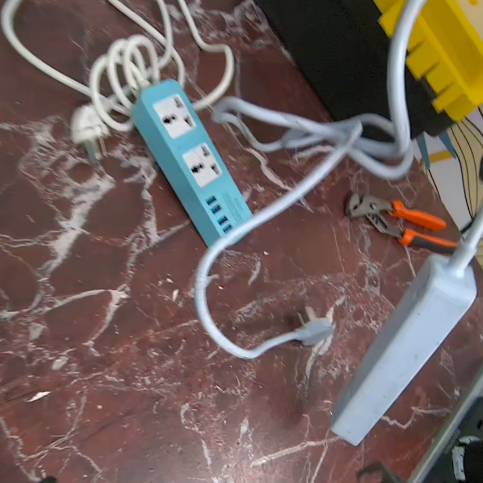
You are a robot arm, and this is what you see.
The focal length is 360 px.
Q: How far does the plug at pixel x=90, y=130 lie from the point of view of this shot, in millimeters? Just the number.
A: 329
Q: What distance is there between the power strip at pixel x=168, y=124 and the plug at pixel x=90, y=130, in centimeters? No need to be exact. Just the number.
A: 7
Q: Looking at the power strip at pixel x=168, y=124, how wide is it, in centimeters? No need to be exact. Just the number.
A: 6
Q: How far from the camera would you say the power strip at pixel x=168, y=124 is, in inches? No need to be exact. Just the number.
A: 13
